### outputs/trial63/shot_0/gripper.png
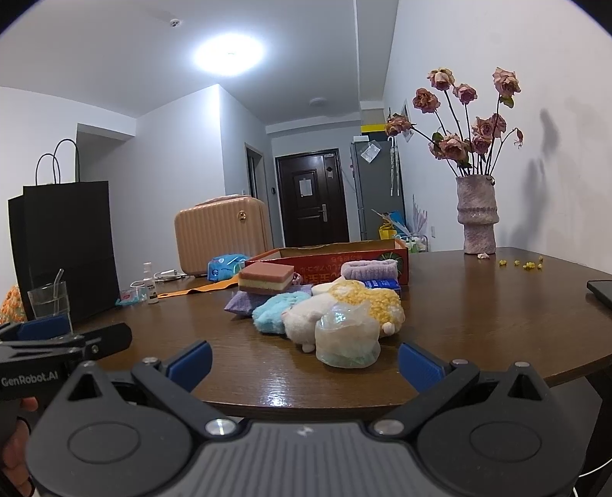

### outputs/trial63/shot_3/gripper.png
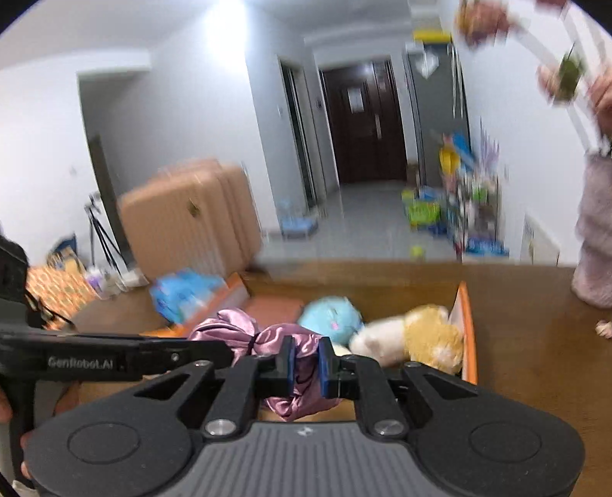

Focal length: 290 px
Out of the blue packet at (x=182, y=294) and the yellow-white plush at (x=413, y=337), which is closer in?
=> the yellow-white plush
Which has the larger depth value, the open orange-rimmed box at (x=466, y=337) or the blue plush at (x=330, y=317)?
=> the blue plush
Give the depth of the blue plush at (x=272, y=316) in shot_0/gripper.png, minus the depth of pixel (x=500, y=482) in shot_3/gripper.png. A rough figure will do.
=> 0.32 metres
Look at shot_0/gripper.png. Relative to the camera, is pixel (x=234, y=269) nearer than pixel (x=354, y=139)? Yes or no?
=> yes
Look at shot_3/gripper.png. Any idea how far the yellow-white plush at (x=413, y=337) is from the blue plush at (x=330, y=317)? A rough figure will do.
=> 0.12 metres
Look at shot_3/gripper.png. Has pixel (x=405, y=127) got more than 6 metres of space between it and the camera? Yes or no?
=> no
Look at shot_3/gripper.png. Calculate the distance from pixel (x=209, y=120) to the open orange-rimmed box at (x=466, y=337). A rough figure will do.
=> 3.07 metres
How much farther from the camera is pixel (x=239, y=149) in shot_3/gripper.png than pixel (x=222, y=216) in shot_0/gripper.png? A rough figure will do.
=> 1.86 metres
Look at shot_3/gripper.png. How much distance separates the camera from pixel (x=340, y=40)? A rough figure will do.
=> 3.67 metres
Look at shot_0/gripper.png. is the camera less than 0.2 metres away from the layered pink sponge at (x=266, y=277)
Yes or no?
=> no
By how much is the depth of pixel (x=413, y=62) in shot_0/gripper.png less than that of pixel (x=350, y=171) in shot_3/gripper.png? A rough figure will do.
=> 2.89 metres
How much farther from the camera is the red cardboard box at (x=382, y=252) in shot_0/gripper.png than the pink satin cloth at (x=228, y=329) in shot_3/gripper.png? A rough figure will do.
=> 0.37 metres
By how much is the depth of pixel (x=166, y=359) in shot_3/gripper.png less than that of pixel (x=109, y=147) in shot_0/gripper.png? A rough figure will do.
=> 3.16 metres
